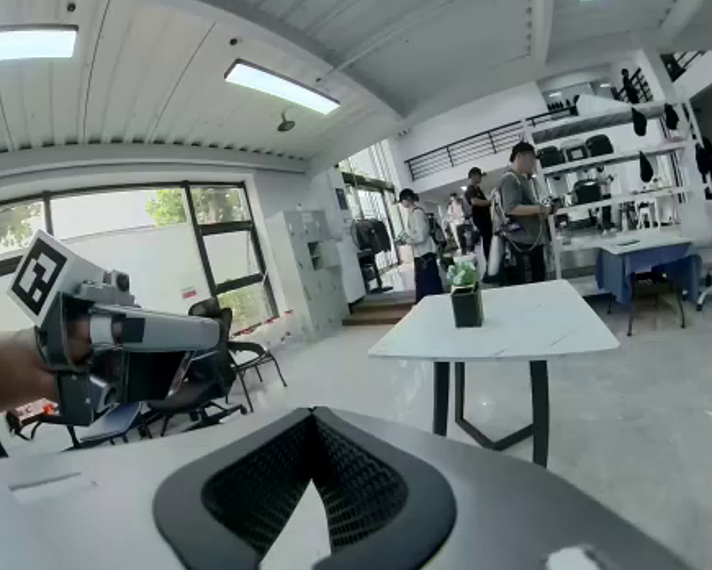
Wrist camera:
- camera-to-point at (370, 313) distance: 3.73 meters.
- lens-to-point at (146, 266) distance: 2.27 meters.
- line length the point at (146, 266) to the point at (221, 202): 1.43 meters.
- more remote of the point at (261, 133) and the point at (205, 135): The point at (261, 133).
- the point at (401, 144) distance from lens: 5.72 meters.
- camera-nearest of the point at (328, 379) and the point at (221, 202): The point at (328, 379).
